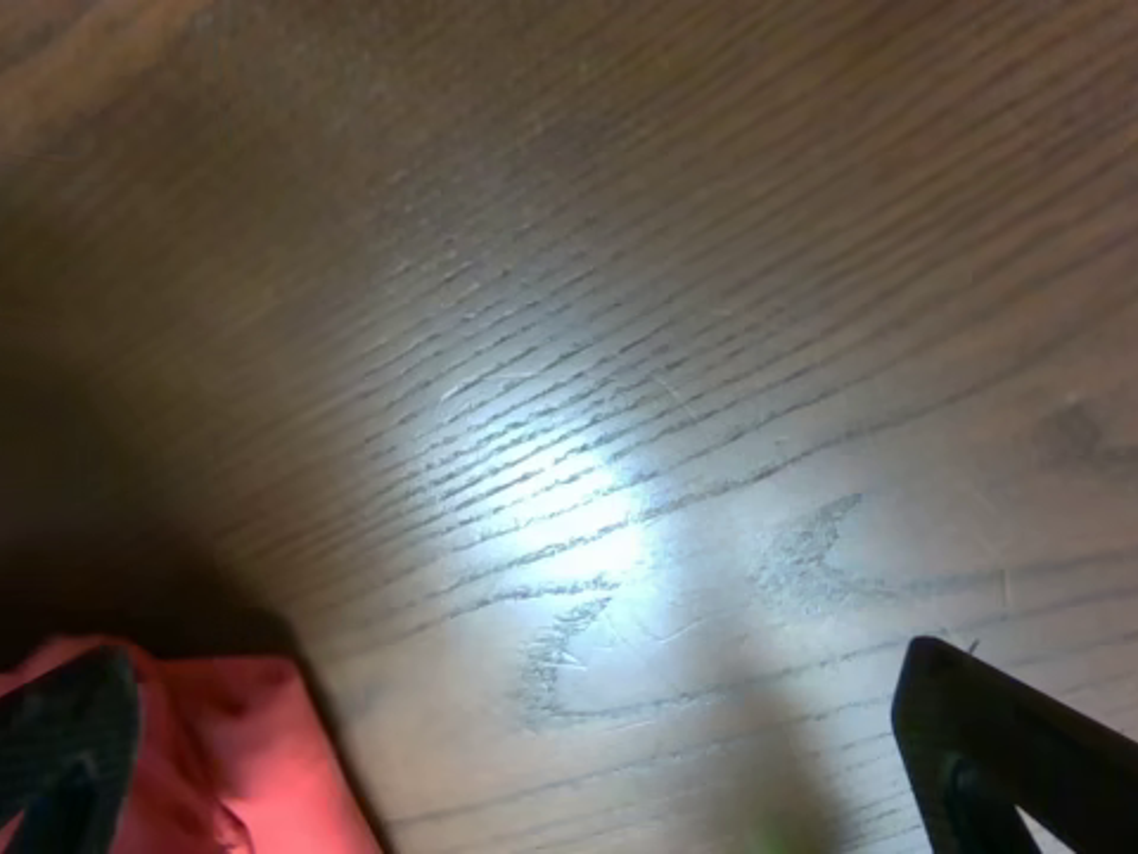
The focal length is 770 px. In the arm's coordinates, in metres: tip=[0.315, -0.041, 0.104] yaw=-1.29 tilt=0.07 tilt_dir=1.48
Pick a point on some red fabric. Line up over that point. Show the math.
Red fabric: pixel (240, 791)
Spot straight below the gripper: (541, 381)
Gap right in the picture ≈ -0.092 m
Gap up in the picture ≈ -0.133 m
Picture right, in the arm's axes = (cos(yaw), sin(yaw)) = (cos(-1.29), sin(-1.29)) = (0.277, -0.961)
Picture up, in the arm's axes = (-sin(yaw), cos(yaw)) = (0.961, 0.277)
Move = gap right · picture right + gap up · picture up = -0.092 · (0.277, -0.961) + (-0.133) · (0.961, 0.277) = (-0.153, 0.052) m
Goal = tip + move = (0.315, -0.041) + (-0.153, 0.052) = (0.162, 0.011) m
Distance to move = √((-0.153)² + 0.052²) = 0.162 m
Lined up before moving (within 0.02 m)? 0.162 ≥ 0.02, so no
